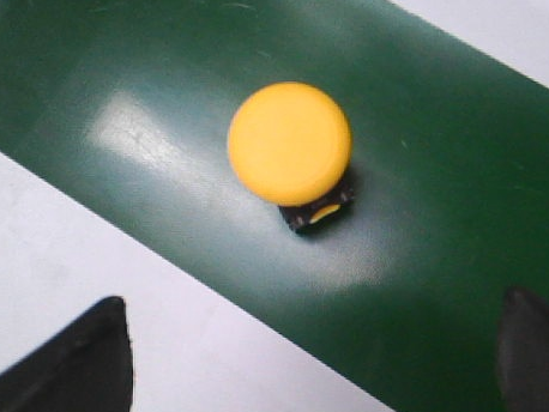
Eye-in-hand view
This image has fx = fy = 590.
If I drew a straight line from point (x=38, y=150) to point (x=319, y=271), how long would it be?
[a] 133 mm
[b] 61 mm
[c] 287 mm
[a] 133 mm
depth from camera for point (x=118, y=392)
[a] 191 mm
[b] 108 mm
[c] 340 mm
[b] 108 mm
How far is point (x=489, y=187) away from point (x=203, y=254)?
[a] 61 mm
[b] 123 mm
[b] 123 mm
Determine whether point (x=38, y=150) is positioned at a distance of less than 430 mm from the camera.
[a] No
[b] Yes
[b] Yes
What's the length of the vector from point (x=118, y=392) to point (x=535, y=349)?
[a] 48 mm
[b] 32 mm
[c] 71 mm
[c] 71 mm
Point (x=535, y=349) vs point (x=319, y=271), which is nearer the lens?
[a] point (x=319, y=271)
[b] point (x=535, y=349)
[b] point (x=535, y=349)
